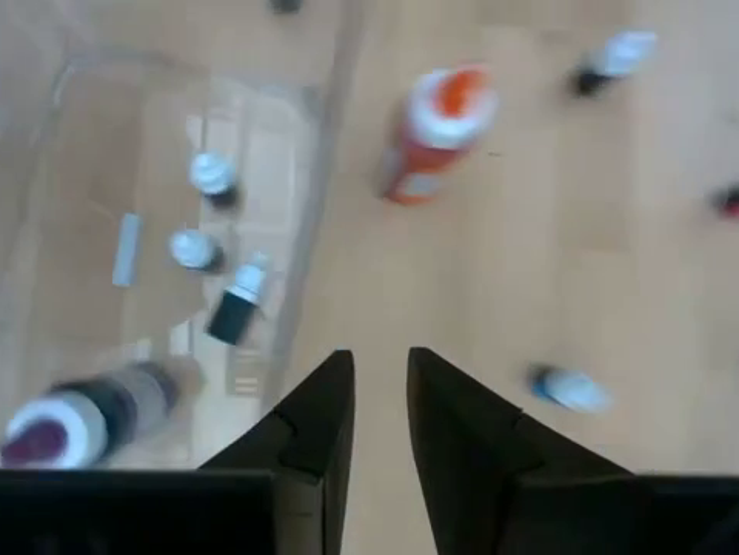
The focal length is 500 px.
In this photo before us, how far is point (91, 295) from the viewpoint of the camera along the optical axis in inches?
10.14

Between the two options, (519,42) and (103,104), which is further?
(519,42)

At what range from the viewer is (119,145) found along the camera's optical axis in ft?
0.88

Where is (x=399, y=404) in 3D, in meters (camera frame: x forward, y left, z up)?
(0.272, -0.016, -0.069)

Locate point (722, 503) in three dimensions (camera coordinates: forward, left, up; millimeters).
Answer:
(36, -25, -16)

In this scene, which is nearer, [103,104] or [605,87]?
[103,104]

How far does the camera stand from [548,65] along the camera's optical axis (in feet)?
1.01

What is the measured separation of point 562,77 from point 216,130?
0.681 ft

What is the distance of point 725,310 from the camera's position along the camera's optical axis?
0.988 ft

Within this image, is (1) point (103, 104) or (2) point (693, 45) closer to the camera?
(1) point (103, 104)

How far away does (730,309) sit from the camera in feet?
0.99

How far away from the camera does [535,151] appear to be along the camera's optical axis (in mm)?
298

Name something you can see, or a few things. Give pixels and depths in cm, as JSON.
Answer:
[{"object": "taller orange bottle", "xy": [434, 131], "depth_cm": 19.4}, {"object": "tray", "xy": [43, 185], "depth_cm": 26.1}]

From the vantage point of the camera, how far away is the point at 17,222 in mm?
257

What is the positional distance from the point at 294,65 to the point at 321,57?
0.053 ft

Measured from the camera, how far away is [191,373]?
0.26m

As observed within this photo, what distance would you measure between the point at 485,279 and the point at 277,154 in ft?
0.45

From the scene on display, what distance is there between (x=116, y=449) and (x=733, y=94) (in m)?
0.39
